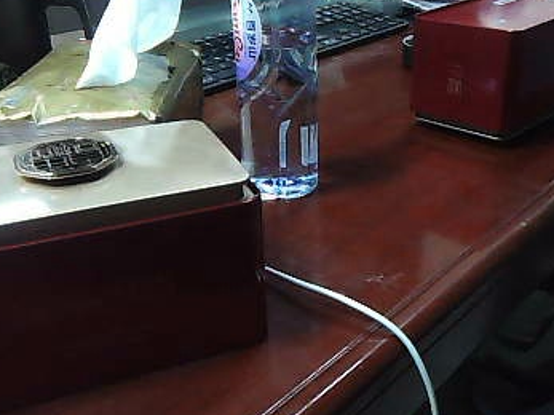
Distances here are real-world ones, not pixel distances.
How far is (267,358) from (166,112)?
0.584 feet

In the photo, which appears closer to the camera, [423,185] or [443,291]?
[443,291]

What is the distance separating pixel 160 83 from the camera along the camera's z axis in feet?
1.555

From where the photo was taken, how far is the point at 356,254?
45.1 centimetres

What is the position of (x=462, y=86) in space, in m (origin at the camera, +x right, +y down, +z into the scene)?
(0.153, -0.099, 0.594)

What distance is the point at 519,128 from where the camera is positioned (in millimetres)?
598

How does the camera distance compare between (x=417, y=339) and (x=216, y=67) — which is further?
(x=216, y=67)

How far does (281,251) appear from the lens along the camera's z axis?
45.7 cm

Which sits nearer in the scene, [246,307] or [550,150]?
[246,307]

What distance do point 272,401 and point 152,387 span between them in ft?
0.188

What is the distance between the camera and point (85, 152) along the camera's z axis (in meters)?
0.348

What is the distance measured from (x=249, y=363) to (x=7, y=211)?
13.2 centimetres

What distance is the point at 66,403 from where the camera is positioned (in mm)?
333

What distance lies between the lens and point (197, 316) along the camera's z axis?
13.67 inches

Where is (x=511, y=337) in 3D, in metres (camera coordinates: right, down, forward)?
(0.460, 0.255, 1.397)

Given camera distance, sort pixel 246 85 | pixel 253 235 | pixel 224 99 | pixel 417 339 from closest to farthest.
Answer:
pixel 253 235
pixel 417 339
pixel 246 85
pixel 224 99

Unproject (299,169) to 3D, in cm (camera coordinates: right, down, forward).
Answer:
(1.6, -2.7, 51.9)

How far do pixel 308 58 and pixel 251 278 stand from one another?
19.7 cm

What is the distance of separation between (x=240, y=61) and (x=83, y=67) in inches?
3.94

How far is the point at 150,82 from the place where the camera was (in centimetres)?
46.8

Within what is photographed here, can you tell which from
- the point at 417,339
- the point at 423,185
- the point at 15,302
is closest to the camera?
the point at 15,302

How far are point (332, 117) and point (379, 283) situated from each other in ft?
0.946

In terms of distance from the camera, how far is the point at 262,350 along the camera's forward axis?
1.195 ft
